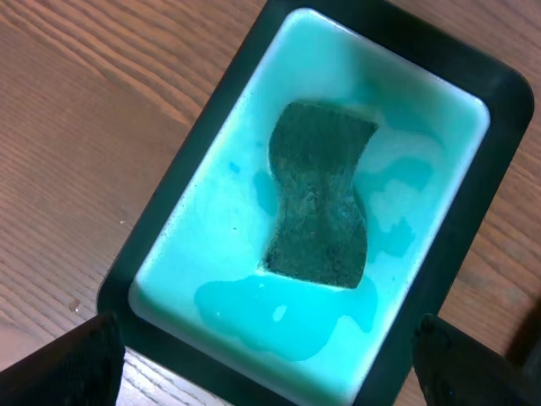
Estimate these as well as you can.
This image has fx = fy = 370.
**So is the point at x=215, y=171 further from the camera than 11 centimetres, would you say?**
Yep.

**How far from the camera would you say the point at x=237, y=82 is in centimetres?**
26.4 centimetres.

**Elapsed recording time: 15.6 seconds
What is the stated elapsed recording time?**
15.6 seconds

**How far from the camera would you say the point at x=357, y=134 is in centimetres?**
23.4 centimetres.

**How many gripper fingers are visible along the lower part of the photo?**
Two gripper fingers are visible.

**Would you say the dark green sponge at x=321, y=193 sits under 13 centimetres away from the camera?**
Nope.

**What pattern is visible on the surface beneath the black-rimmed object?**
The surface shows a brown wood grain pattern with fine, streaky lines.

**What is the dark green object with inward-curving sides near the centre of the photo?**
A sponge

